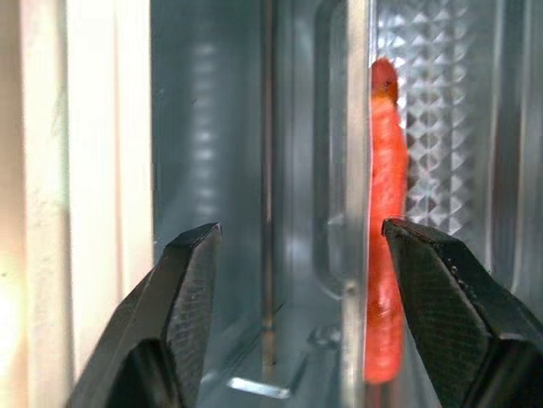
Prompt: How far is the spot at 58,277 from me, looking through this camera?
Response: 8.8 centimetres

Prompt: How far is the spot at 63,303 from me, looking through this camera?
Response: 8.8 centimetres

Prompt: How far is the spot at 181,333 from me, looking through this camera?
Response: 6.7 centimetres

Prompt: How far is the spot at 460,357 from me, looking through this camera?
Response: 6.4 centimetres

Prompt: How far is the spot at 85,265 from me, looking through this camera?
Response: 8.7 centimetres

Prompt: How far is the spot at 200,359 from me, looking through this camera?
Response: 7.7 centimetres

